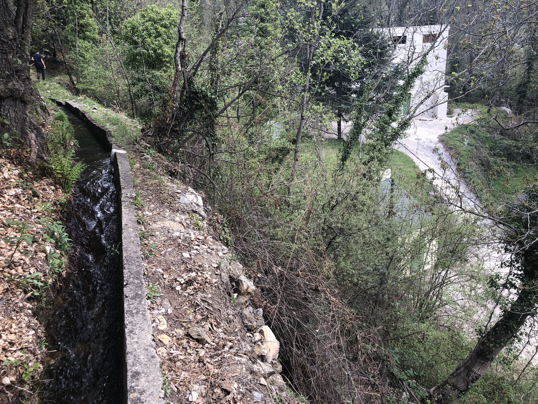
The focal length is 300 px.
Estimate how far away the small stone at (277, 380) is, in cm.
344.1
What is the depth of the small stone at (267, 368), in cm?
327.0
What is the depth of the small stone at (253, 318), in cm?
394.9
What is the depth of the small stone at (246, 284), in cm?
421.1
